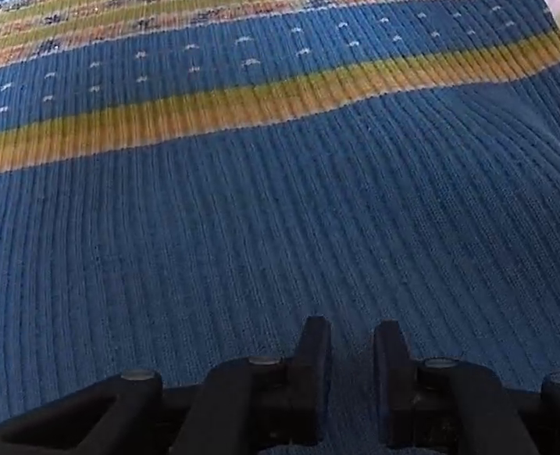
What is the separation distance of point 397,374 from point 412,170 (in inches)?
4.71

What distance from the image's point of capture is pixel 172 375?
0.579 feet

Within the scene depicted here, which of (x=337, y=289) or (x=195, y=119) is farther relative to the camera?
(x=195, y=119)

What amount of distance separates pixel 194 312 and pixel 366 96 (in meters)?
0.116

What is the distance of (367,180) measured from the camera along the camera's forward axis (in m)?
0.213

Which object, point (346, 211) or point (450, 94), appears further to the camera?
point (450, 94)

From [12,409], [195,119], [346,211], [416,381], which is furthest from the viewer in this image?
[195,119]

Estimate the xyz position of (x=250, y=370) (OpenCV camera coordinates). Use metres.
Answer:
(-0.005, 0.025, 0.099)

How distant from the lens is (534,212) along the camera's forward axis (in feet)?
0.638

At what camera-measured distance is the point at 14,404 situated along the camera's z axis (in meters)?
0.172

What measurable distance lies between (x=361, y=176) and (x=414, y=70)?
70 millimetres

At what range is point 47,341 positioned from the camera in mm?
184

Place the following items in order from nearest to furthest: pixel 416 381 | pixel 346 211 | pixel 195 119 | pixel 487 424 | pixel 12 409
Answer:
pixel 487 424 → pixel 416 381 → pixel 12 409 → pixel 346 211 → pixel 195 119

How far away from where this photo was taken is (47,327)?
18.6cm

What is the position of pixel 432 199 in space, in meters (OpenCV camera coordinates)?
(0.055, -0.010, 0.205)

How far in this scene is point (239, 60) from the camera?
0.251 m

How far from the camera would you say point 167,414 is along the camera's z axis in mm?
92

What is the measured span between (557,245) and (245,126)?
5.10 inches

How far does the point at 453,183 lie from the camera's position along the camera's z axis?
8.09 inches

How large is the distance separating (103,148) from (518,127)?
0.168 meters

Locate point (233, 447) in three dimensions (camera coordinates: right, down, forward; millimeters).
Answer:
(-7, 30, 75)

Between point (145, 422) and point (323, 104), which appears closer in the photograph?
point (145, 422)

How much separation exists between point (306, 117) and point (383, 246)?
0.068 metres
